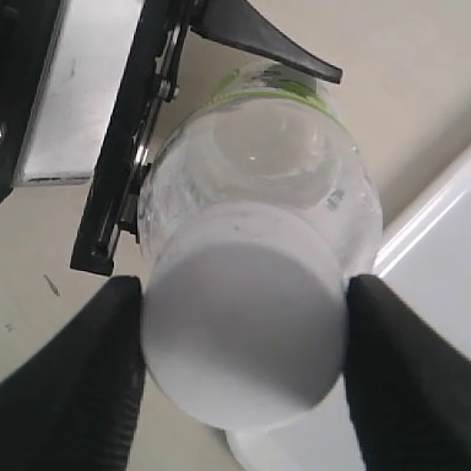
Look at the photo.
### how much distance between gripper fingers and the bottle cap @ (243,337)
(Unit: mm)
21 millimeters

